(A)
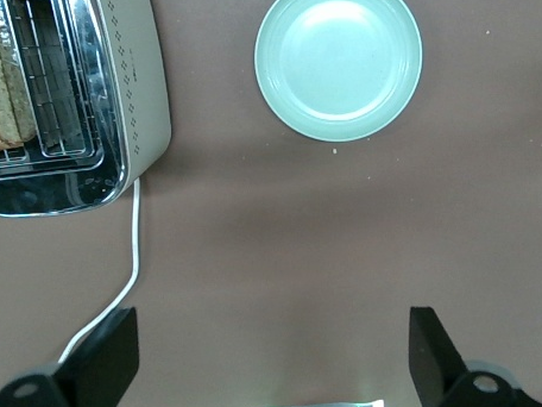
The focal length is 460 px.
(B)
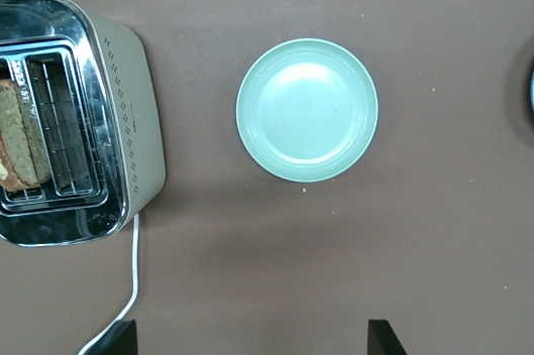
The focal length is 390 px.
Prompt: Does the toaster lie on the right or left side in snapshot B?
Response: left

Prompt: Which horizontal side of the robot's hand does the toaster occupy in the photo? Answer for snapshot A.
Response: left

